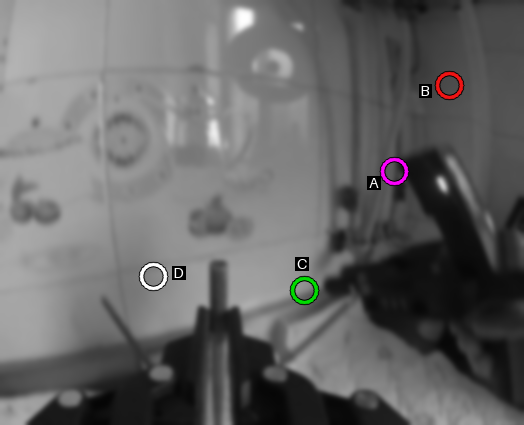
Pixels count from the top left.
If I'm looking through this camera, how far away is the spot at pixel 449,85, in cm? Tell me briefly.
The spot at pixel 449,85 is at a depth of 53.6 centimeters.
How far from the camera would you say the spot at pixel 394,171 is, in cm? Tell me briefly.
In this image, the depth of the spot at pixel 394,171 is roughly 55.6 centimeters.
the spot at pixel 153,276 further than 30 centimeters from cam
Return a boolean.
true
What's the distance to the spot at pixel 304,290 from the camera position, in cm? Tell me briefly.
Relative to the camera, the spot at pixel 304,290 sits at a depth of 52.7 centimeters.
